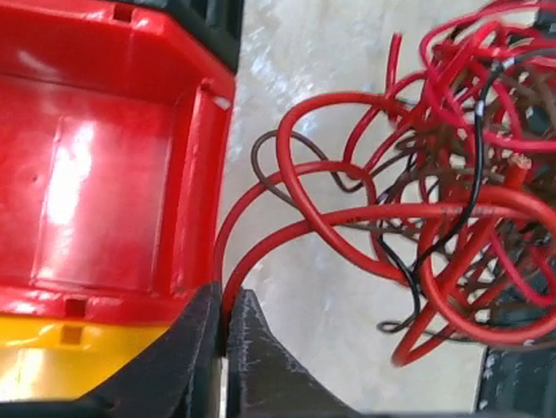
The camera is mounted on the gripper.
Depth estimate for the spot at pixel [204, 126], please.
24 cm.
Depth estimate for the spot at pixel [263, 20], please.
30 cm.
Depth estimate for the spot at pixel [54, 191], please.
26 cm.
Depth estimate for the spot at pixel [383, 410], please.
30 cm.
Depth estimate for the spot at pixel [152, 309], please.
20 cm.
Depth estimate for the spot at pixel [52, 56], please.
23 cm.
